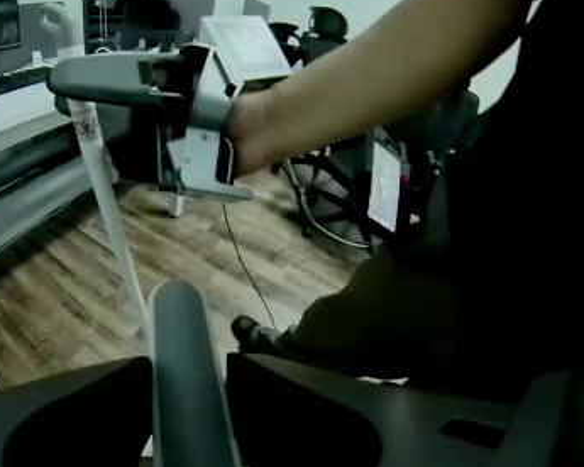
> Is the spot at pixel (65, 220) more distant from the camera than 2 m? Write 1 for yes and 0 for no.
0
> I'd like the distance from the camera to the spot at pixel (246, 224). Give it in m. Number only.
1.398
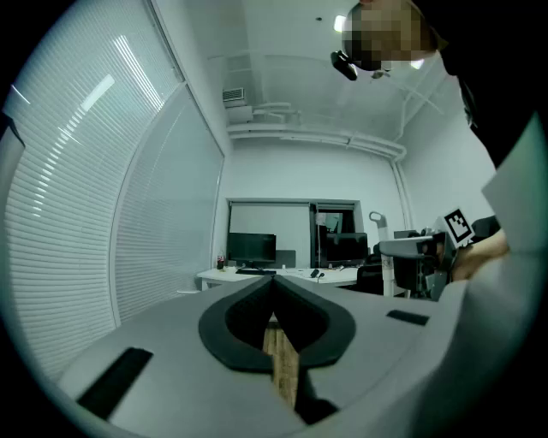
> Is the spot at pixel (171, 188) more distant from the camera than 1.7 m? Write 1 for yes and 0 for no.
0
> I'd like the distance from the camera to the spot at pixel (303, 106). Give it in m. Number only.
1.873
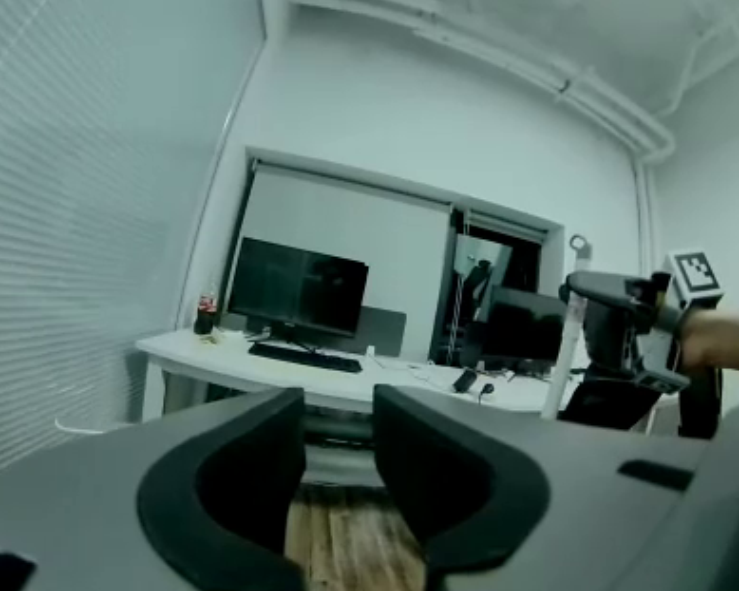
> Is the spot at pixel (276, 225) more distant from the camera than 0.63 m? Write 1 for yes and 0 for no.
1
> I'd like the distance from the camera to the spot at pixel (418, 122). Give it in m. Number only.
1.598
